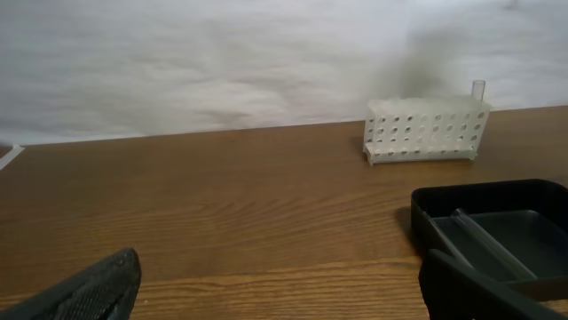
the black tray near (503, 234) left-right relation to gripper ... right
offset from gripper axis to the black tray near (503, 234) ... right by 10.1 in, then down by 5.9 in
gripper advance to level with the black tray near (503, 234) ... 7.7 in
